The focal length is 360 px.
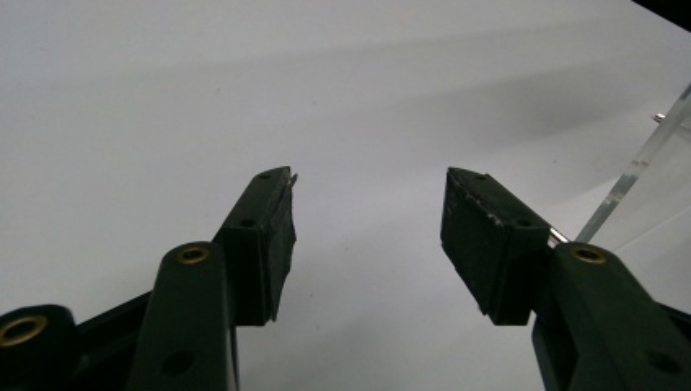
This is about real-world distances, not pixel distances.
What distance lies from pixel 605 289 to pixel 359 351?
0.097 m

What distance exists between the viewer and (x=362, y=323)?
14.5 centimetres

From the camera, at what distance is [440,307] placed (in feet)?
0.514

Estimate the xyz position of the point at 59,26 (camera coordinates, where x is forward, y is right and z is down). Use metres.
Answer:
(0.227, -0.185, -0.109)

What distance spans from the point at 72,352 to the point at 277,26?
273 mm

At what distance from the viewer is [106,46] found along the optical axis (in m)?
0.225

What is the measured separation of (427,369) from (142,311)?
110 millimetres

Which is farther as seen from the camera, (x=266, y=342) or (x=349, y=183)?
(x=349, y=183)

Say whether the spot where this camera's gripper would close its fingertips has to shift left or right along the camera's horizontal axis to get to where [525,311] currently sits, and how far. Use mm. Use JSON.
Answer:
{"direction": "right", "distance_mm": 32}

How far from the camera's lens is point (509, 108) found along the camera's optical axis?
0.269 meters

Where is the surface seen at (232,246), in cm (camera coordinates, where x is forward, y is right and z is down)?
(7.7, -2.5, 1.1)

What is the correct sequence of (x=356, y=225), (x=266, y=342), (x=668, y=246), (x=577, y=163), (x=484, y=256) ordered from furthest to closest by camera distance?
(x=577, y=163) > (x=668, y=246) > (x=356, y=225) > (x=266, y=342) > (x=484, y=256)

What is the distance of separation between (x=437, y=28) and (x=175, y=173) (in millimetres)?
276

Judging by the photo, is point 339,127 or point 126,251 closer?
point 126,251

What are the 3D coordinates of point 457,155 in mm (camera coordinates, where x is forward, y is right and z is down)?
(223, 70, -25)

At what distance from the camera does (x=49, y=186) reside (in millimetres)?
157

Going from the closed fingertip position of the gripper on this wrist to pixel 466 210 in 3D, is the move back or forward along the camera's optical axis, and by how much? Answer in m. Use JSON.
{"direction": "back", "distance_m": 0.018}

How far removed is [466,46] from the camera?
12.68 inches

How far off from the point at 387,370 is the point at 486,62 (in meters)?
0.274

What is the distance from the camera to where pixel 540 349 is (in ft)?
0.238

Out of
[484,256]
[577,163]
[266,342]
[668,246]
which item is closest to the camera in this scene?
[484,256]

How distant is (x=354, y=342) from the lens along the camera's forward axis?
14.0 cm

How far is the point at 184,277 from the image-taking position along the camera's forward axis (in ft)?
0.217

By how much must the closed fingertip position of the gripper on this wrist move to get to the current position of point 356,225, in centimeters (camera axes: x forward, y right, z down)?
(6.4, -0.5, 1.3)

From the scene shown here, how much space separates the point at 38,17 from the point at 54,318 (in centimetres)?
26.1

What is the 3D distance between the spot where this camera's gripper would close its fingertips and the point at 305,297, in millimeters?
61

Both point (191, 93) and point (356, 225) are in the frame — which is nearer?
point (356, 225)
